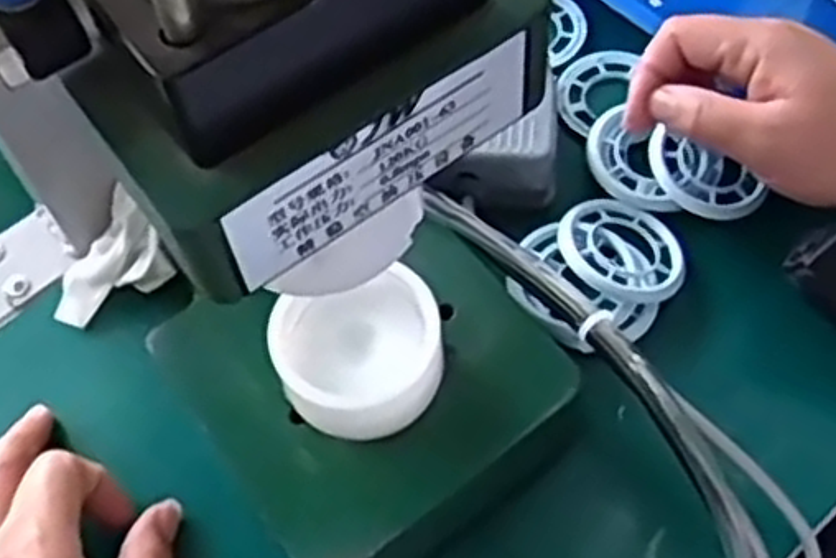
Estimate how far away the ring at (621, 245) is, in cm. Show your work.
Edge pixels: (559, 252), (683, 252)
True size ≈ 5.4 cm
Size in the image = 683 - 559 = 124 px
Focal length ≈ 1050 px
Distance from the camera = focal length × true size / size in the image = 1050 × 5.4 / 124 = 45.7 cm
